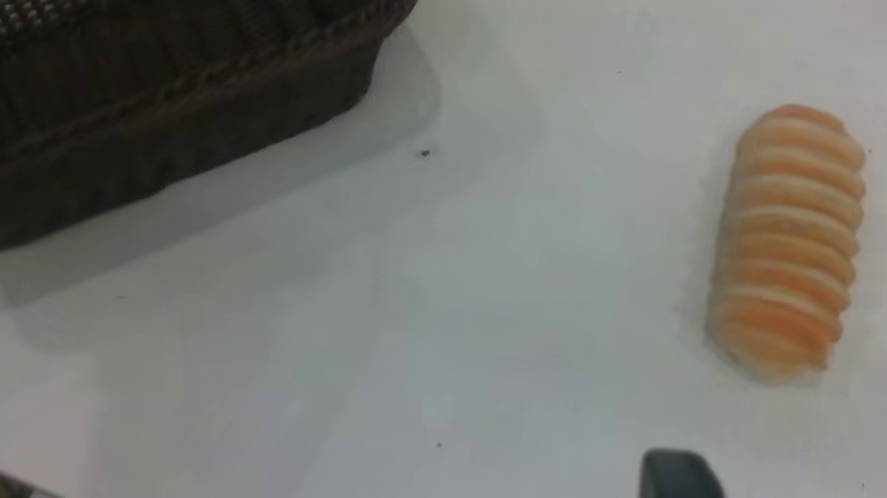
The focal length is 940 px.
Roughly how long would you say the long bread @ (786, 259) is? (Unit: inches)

5.6 in.

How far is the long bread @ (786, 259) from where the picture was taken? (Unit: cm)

43.6 cm.

